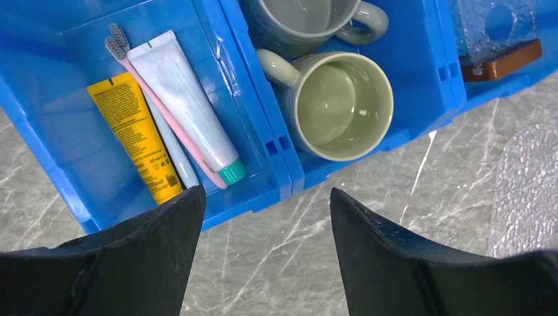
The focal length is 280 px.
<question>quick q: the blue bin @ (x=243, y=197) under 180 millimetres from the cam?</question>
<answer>nope</answer>
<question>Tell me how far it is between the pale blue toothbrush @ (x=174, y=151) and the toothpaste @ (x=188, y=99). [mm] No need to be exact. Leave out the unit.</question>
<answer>58</answer>
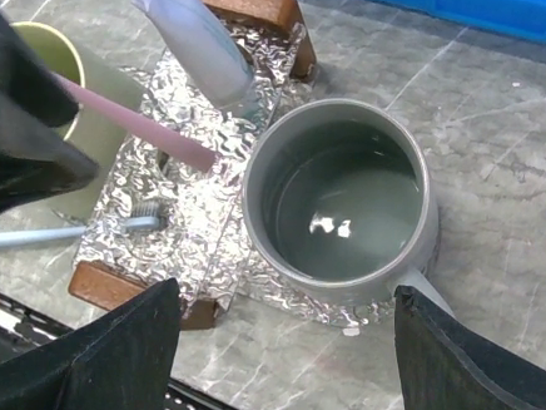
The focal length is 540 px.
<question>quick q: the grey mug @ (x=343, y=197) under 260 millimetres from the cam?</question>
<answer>nope</answer>
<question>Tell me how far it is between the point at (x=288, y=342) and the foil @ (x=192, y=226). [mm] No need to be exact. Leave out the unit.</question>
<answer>99</answer>
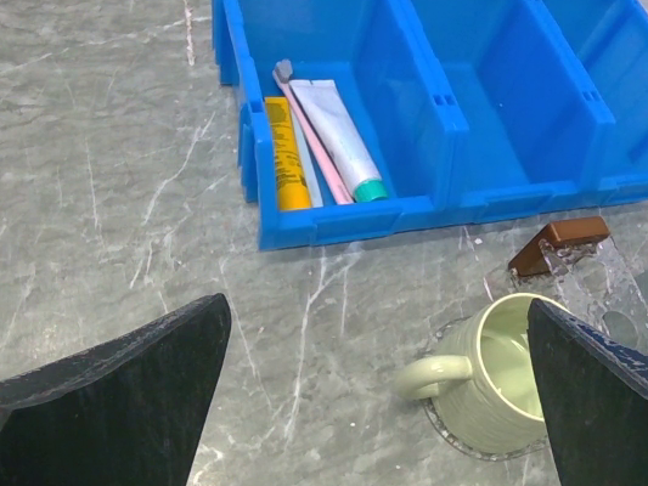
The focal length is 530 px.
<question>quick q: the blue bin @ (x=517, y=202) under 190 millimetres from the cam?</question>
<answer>nope</answer>
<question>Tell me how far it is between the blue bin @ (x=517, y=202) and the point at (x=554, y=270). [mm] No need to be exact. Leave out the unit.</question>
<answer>76</answer>
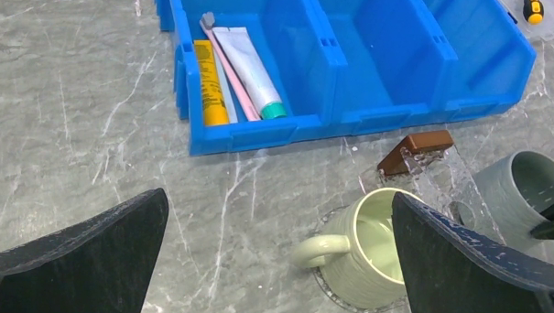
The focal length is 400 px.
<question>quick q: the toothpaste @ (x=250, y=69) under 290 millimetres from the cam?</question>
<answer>nope</answer>
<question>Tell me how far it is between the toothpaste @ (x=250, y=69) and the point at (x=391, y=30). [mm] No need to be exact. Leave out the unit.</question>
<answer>206</answer>
